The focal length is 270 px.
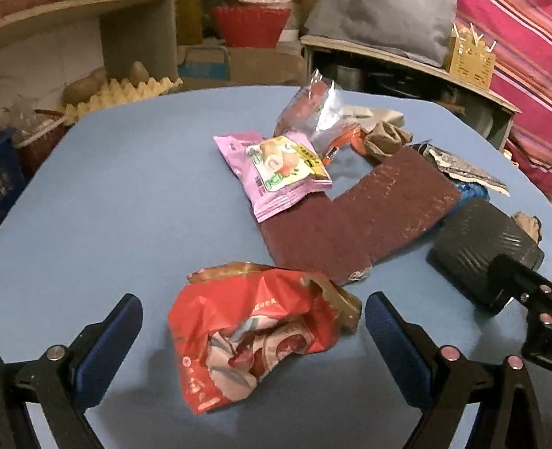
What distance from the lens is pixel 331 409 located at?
0.109 metres

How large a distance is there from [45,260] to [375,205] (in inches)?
9.90

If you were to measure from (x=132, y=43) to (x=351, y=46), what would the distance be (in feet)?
2.068

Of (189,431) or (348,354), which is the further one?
(348,354)

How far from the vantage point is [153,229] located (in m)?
0.186

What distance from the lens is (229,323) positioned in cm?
10.2

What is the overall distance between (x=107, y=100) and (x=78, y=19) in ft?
0.890

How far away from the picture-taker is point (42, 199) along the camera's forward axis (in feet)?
0.660

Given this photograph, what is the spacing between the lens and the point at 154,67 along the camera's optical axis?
2.066ft

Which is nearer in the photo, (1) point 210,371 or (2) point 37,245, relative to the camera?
(1) point 210,371

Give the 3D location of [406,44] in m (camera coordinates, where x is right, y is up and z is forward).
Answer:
(0.432, 0.565, 0.659)

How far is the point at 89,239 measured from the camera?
0.172 m

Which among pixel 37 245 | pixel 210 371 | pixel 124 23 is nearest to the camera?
pixel 210 371

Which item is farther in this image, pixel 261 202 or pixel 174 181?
pixel 174 181

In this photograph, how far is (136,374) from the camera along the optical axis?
0.112 meters

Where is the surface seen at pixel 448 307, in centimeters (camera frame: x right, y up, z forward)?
(11.8, -5.6, 15.2)

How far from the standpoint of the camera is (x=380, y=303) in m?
0.102

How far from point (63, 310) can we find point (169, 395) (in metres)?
0.090

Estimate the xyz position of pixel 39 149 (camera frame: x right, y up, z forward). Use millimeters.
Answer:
(-401, 130, 323)

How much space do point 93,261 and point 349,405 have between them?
183mm

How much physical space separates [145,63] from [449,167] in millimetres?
793

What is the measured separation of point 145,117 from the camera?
1.077ft

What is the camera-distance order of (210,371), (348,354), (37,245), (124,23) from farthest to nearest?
1. (124,23)
2. (37,245)
3. (348,354)
4. (210,371)
